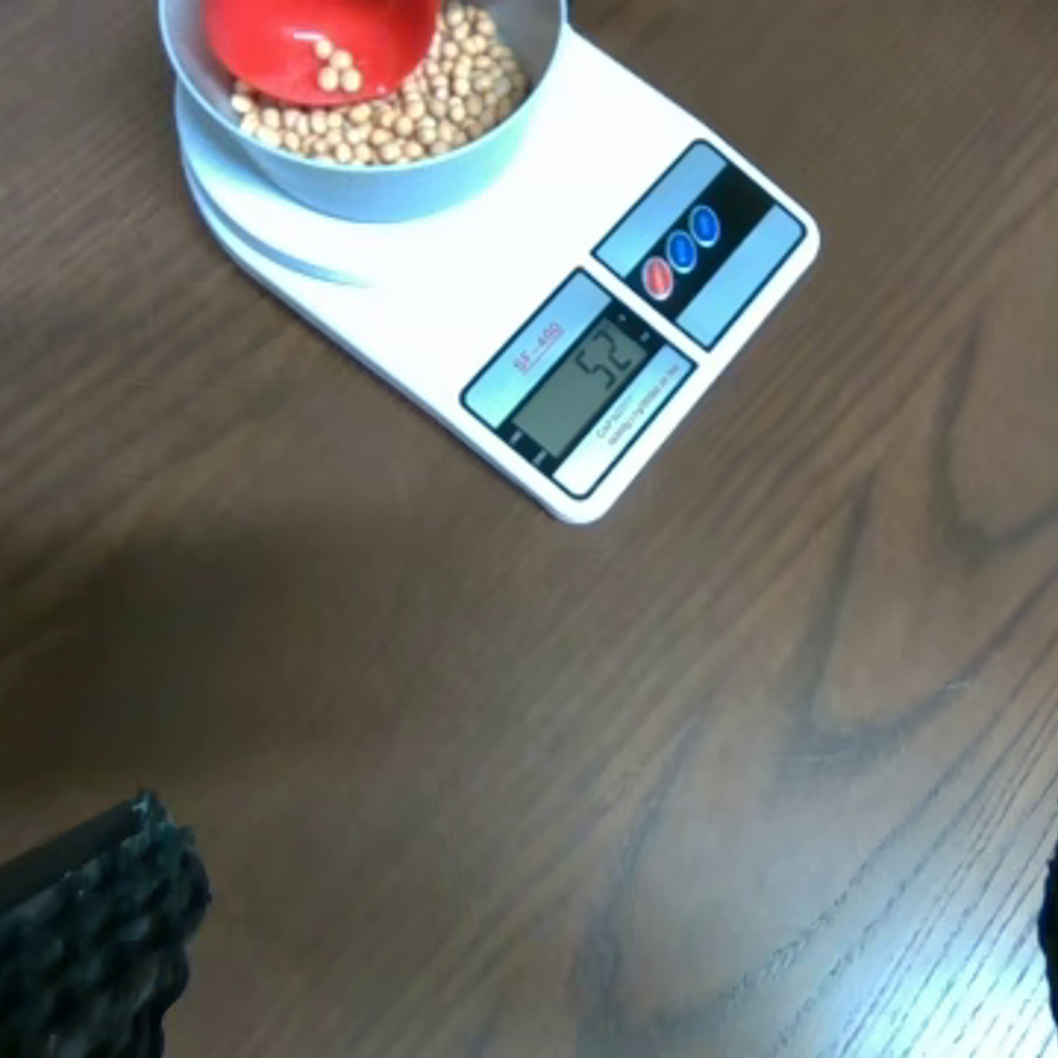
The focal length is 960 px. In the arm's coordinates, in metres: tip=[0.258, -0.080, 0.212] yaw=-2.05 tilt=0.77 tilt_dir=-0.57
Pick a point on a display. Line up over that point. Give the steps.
Display: at (595, 371)
Spot straight below the gripper: (559, 845)
Error right in the picture ≈ 0.007 m
Error up in the picture ≈ 0.157 m
Picture right, in the arm's axes = (cos(yaw), sin(yaw)) = (cos(-2.05), sin(-2.05)) = (-0.461, -0.887)
Picture up, in the arm's axes = (-sin(yaw), cos(yaw)) = (0.887, -0.461)
Move = error right · picture right + error up · picture up = 0.007 · (-0.461, -0.887) + 0.157 · (0.887, -0.461) = (0.136, -0.079) m
Goal = tip + move = (0.258, -0.080) + (0.136, -0.079) = (0.394, -0.159) m
Length of the move = √(0.136² + (-0.079)²) = 0.157 m
Lined up before moving (within 0.02 m)? 0.157 ≥ 0.02, so no
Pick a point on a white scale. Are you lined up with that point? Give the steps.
White scale: at (489, 298)
Spot straight below the gripper: (559, 845)
Error right in the picture ≈ -0.031 m
Error up in the picture ≈ 0.180 m
Picture right, in the arm's axes = (cos(yaw), sin(yaw)) = (cos(-2.05), sin(-2.05)) = (-0.461, -0.887)
Picture up, in the arm's axes = (-sin(yaw), cos(yaw)) = (0.887, -0.461)
Move = error right · picture right + error up · picture up = -0.031 · (-0.461, -0.887) + 0.180 · (0.887, -0.461) = (0.174, -0.055) m
Goal = tip + move = (0.258, -0.080) + (0.174, -0.055) = (0.432, -0.135) m
Length of the move = √(0.174² + (-0.055)²) = 0.182 m
Lined up (within 0.02 m)? 0.182 ≥ 0.02, so no
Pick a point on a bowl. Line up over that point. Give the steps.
Bowl: at (360, 192)
Spot straight below the gripper: (559, 845)
Error right in the picture ≈ -0.068 m
Error up in the picture ≈ 0.185 m
Picture right, in the arm's axes = (cos(yaw), sin(yaw)) = (cos(-2.05), sin(-2.05)) = (-0.461, -0.887)
Picture up, in the arm's axes = (-sin(yaw), cos(yaw)) = (0.887, -0.461)
Move = error right · picture right + error up · picture up = -0.068 · (-0.461, -0.887) + 0.185 · (0.887, -0.461) = (0.195, -0.025) m
Goal = tip + move = (0.258, -0.080) + (0.195, -0.025) = (0.453, -0.105) m
Length of the move = √(0.195² + (-0.025)²) = 0.197 m
Lined up before moving (within 0.02 m)? 0.197 ≥ 0.02, so no
